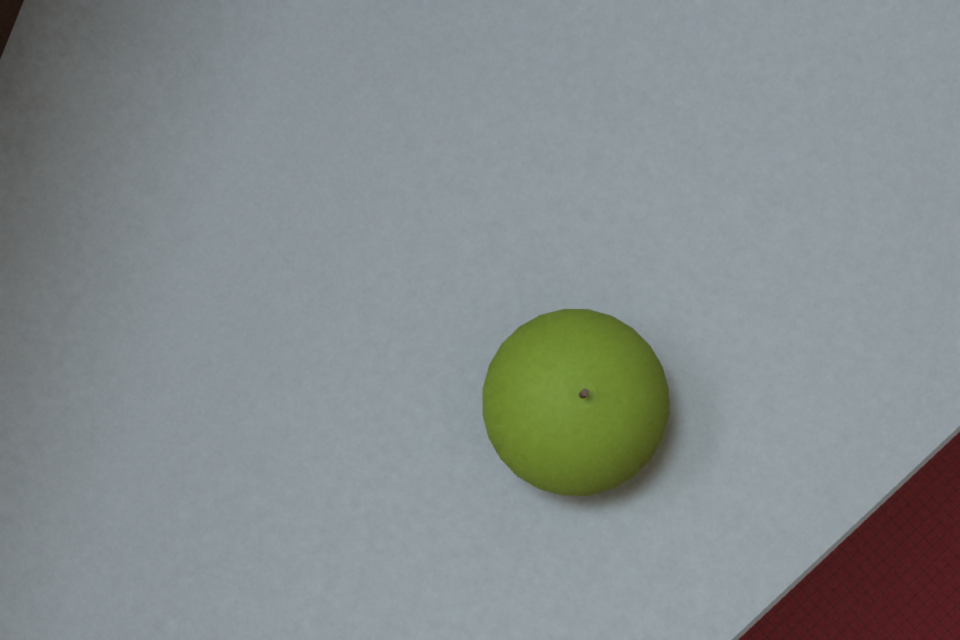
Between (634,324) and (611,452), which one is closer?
(611,452)

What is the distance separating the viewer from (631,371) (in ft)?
1.421

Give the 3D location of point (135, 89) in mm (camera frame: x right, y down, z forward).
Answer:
(-135, -90, 505)

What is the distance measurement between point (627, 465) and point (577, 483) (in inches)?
0.71

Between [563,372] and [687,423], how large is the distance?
8.0 centimetres

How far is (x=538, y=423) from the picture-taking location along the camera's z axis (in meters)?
0.430

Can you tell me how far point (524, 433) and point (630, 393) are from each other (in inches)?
1.49

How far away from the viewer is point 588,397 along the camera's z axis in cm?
42.7

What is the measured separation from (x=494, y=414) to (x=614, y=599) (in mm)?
92

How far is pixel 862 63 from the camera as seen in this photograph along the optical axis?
508 mm

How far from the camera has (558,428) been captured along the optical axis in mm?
428

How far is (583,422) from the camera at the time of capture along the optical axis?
0.427 meters

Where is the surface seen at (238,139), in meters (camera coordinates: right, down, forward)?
(-0.094, -0.070, 0.502)

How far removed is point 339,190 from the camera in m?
0.500

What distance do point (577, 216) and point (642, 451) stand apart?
0.106 meters

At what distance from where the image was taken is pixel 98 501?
18.97 inches

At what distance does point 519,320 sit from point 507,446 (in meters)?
0.068

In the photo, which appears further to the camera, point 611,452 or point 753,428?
point 753,428

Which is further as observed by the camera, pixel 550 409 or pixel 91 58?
pixel 91 58

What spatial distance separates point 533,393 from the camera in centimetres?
43.0

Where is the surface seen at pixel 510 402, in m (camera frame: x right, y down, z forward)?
(0.010, 0.028, 0.435)
